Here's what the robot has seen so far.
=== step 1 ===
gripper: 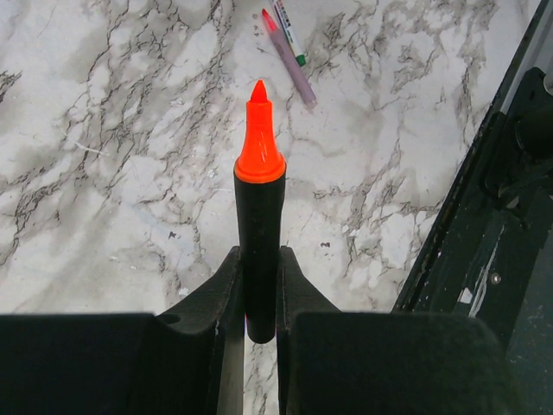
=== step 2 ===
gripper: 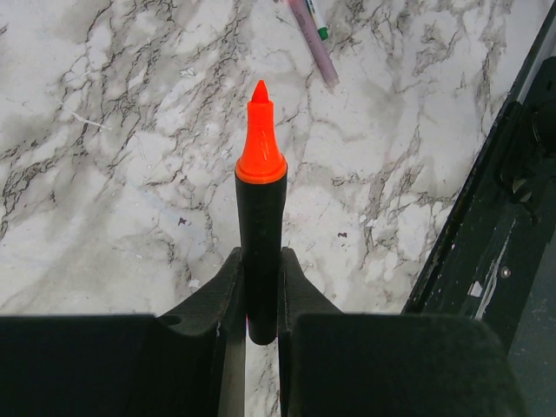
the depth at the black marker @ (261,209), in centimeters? Around 10.7 centimetres.
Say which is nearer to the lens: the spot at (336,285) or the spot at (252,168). The spot at (252,168) is nearer the lens.
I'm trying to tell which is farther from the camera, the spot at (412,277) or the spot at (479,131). That's the spot at (479,131).
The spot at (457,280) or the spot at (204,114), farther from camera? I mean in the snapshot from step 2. The spot at (457,280) is farther.
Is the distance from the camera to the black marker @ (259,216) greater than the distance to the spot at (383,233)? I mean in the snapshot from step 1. Nope.
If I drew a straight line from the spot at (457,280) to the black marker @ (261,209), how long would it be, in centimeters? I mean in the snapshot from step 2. Approximately 31.3 centimetres.
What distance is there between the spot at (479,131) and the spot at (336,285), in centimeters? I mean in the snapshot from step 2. Approximately 24.6 centimetres.
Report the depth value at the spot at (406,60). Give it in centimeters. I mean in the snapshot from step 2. Roughly 34.5 centimetres.
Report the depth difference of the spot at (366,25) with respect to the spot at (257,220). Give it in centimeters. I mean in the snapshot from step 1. Roughly 25.8 centimetres farther from the camera.
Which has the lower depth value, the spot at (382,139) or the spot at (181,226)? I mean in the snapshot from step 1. The spot at (181,226) is closer to the camera.
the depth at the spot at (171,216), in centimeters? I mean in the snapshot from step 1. Somewhere near 27.9 centimetres.
